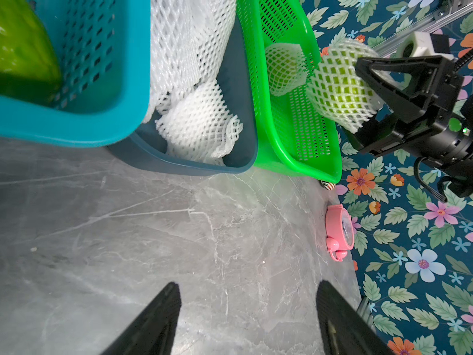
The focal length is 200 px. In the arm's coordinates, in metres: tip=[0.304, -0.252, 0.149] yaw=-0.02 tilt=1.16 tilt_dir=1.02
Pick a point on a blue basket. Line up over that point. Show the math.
Blue basket: pixel (99, 31)
Where the gripper would land: (135, 285)
Gap right in the image ≈ -0.087 m
Gap up in the image ≈ 0.135 m
Image right, in the arm's axes = (cos(yaw), sin(yaw)) = (cos(-0.02), sin(-0.02)) = (1.000, -0.020)
Image up, in the arm's axes = (-sin(yaw), cos(yaw)) = (0.020, 1.000)
Move = gap right · image right + gap up · image up = -0.087 · (1.000, -0.020) + 0.135 · (0.020, 1.000) = (-0.084, 0.137) m
New position = tip + move = (0.304, -0.252) + (-0.084, 0.137) = (0.220, -0.115) m
Distance to move = √((-0.084)² + 0.137²) = 0.161 m
Lined up before moving (within 0.02 m)? 0.161 ≥ 0.02, so no
